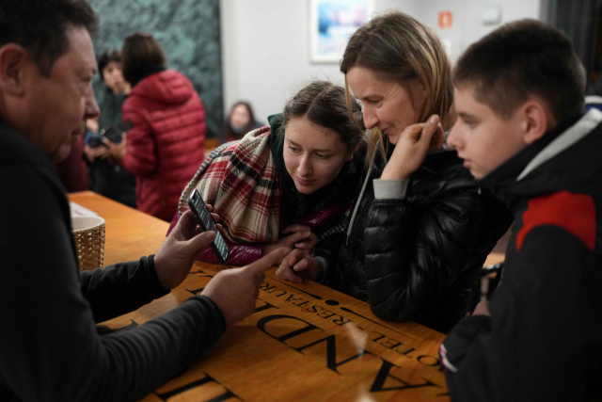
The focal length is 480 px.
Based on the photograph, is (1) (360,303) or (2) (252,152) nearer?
(1) (360,303)

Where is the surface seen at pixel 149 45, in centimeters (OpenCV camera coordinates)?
(-85, -87, 271)

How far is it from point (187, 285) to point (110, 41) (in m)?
3.40

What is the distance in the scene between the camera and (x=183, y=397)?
801 mm

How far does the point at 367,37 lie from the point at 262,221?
2.06ft

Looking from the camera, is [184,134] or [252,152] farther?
[184,134]

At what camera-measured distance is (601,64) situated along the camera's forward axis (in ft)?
12.2

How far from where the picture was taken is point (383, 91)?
3.88ft

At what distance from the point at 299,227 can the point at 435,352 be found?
689mm

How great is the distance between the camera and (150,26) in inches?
166

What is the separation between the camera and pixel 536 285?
0.69m

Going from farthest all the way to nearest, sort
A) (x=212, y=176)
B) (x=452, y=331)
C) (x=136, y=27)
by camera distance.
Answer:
(x=136, y=27) → (x=212, y=176) → (x=452, y=331)

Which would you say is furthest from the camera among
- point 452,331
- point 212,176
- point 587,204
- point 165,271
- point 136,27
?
point 136,27

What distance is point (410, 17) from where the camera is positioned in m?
1.22

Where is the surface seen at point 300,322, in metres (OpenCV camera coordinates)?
(0.00, 0.27, 1.07)

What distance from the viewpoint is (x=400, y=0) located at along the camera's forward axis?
14.4 ft

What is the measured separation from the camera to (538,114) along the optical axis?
2.55ft

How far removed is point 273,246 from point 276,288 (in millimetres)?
262

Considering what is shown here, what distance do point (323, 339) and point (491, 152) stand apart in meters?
0.49

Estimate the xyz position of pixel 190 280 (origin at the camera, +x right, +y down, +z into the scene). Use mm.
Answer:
(-304, 217, 1324)

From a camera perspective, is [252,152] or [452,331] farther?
[252,152]

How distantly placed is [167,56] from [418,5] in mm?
2335

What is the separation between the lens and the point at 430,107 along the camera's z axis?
1.19m
